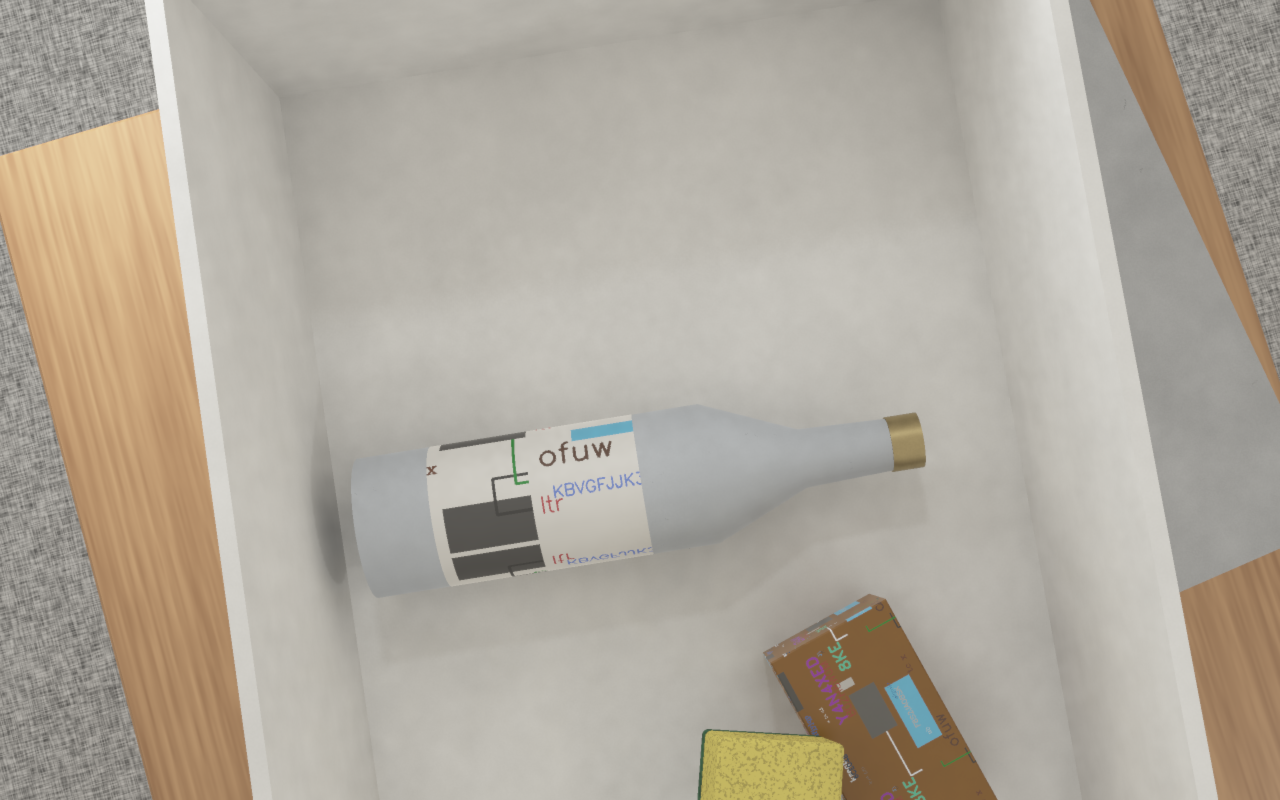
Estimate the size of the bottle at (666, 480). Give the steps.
Physical size ≈ 30.1 cm
Endpoints: (355, 530), (923, 439)
Size in the image = √((923 - 355)² + (530 - 439)²) = 575 px
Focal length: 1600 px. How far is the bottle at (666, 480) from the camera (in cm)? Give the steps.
Distance = focal length × physical size / size in the image = 1600 × 30.1 / 575 = 83.8 cm
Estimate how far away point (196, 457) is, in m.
0.909
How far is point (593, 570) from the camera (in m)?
0.896
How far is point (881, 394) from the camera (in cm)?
90.0
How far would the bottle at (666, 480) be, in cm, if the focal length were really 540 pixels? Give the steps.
Distance = focal length × physical size / size in the image = 540 × 30.1 / 575 = 28.3 cm
